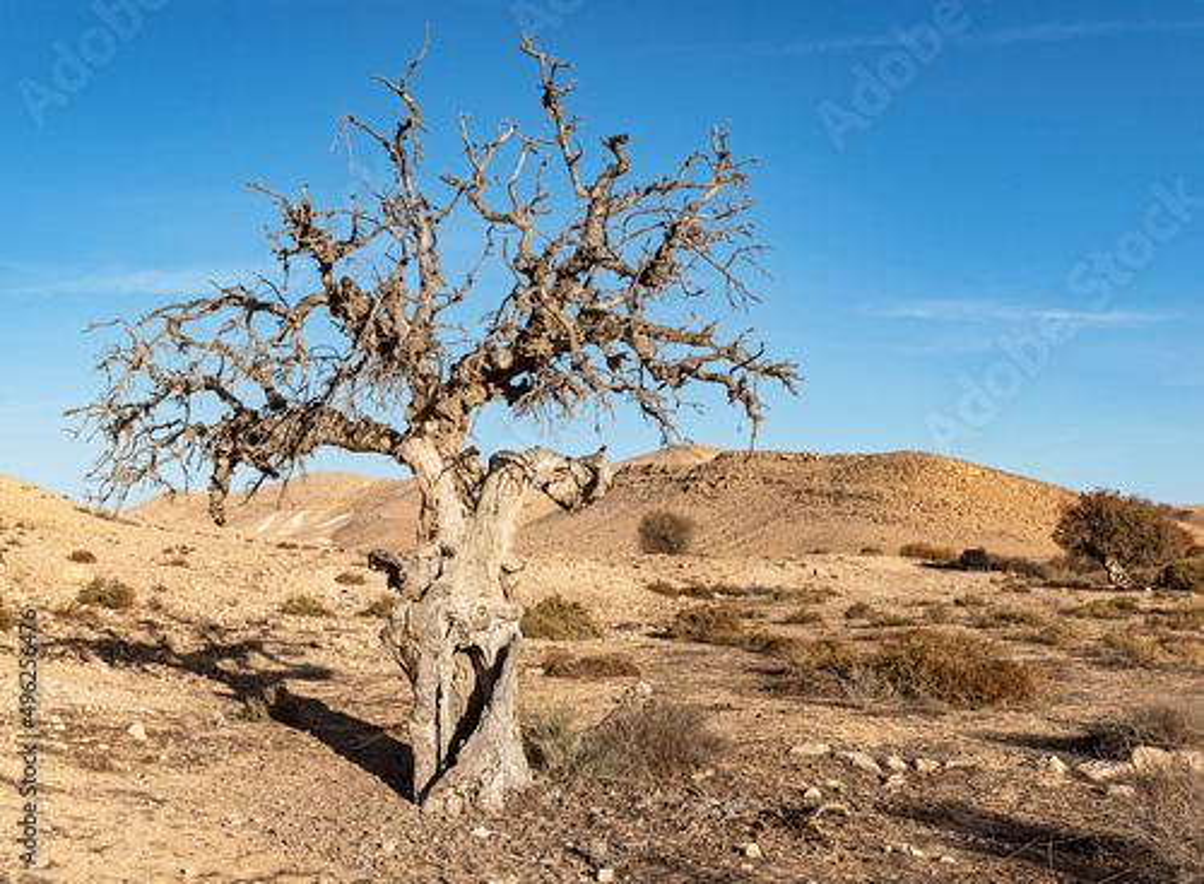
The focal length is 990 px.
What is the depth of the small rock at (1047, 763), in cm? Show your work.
Opposite edges: (1025, 761), (1068, 770)
Physical size ≈ 39.8 cm
Size in pixels = √((1068 − 1025)² + (770 − 761)²) = 44 px
Depth = focal length × physical size ÷ size in pixels = 990 × 39.8 ÷ 44 = 895.5 cm
